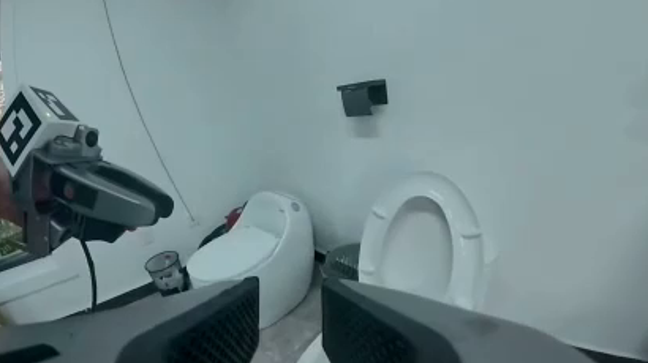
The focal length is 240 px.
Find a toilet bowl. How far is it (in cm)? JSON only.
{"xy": [267, 246], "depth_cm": 112.7}
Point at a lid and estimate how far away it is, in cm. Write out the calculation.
Location: (236, 251)
Endpoints: (194, 277), (269, 233)
Apparent size = √((269 − 194)² + (277 − 233)²) = 87 px
Actual size ≈ 42.4 cm
Depth = focal length × actual size ÷ apparent size = 240 × 42.4 ÷ 87 = 117.0 cm
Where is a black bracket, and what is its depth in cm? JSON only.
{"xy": [359, 98], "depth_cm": 93.4}
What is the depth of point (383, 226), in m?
0.70
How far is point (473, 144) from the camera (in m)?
0.74
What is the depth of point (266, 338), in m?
1.06
